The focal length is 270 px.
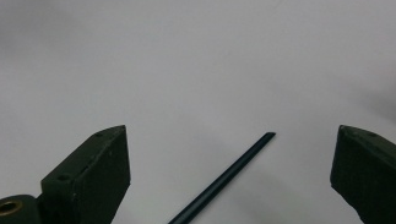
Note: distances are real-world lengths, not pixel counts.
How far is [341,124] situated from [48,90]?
0.234 meters

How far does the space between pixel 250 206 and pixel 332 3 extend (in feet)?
0.756

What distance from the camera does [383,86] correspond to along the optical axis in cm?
20.2

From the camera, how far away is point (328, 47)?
233 mm

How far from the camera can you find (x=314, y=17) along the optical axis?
260mm

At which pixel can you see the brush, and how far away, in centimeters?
(211, 197), 16.0 centimeters

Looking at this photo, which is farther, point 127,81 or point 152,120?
point 127,81

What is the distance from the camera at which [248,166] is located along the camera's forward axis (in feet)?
0.563

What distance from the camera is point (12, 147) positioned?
198mm

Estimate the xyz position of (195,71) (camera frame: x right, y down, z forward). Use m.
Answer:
(-0.002, -0.034, 0.229)

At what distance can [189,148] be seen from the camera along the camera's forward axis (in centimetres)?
18.4

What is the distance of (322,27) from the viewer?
25.0 centimetres

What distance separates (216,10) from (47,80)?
0.175m

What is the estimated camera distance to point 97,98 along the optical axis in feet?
0.721

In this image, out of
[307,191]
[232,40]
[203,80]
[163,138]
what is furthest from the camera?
[232,40]

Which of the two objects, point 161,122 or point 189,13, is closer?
point 161,122

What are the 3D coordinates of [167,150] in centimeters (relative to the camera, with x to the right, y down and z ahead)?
(-2.1, 2.6, 18.5)

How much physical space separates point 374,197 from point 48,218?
9.1cm
